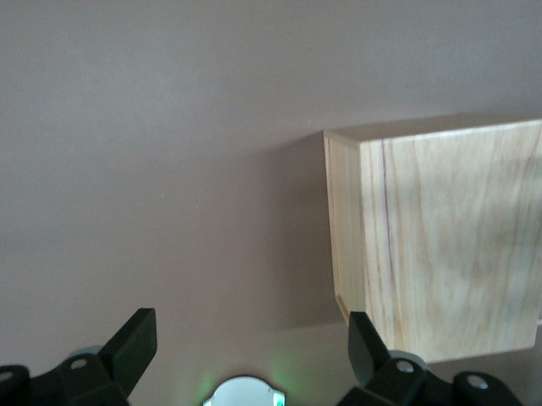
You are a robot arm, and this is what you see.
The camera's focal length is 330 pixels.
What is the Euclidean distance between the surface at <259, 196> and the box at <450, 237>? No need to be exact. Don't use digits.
Thirty-three centimetres
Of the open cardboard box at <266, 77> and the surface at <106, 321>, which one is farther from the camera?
No open cardboard box in this image
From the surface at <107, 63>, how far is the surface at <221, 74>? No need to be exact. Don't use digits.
Nineteen centimetres
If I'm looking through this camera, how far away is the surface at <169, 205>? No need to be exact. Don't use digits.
Sixty-one centimetres
